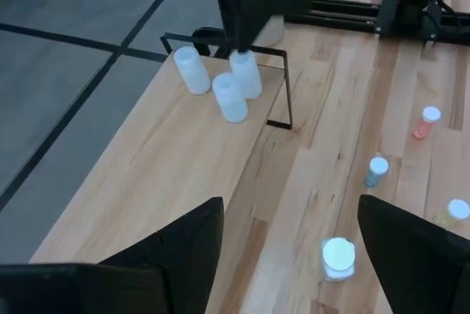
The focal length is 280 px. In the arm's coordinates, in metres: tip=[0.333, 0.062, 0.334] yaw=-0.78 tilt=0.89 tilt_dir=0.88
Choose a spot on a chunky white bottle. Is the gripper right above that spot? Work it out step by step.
Chunky white bottle: pixel (230, 98)
Going straight down, the gripper lands at: (298, 294)
Error right in the picture ≈ -0.068 m
Error up in the picture ≈ 0.197 m
Picture right, in the arm's axes = (cos(yaw), sin(yaw)) = (cos(-0.78), sin(-0.78)) = (0.711, -0.703)
Picture up, in the arm's axes = (-sin(yaw), cos(yaw)) = (0.703, 0.711)
Move = error right × picture right + error up × picture up = -0.068 × (0.711, -0.703) + 0.197 × (0.703, 0.711) = (0.090, 0.188) m
New position = tip + move = (0.333, 0.062) + (0.090, 0.188) = (0.423, 0.250) m
Distance to move = √(0.090² + 0.188²) = 0.208 m
Lined up (within 0.02 m)? 0.208 ≥ 0.02, so no
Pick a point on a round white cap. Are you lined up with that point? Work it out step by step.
Round white cap: pixel (338, 251)
Going straight down, the gripper lands at: (298, 294)
Error right in the picture ≈ 0.051 m
Error up in the picture ≈ 0.041 m
Picture right, in the arm's axes = (cos(yaw), sin(yaw)) = (cos(-0.78), sin(-0.78)) = (0.711, -0.703)
Picture up, in the arm's axes = (-sin(yaw), cos(yaw)) = (0.703, 0.711)
Move = error right × picture right + error up × picture up = 0.051 × (0.711, -0.703) + 0.041 × (0.703, 0.711) = (0.065, -0.007) m
New position = tip + move = (0.333, 0.062) + (0.065, -0.007) = (0.398, 0.055) m
Distance to move = √(0.065² + (-0.007)²) = 0.065 m
Lined up (within 0.02 m)? 0.065 ≥ 0.02, so no
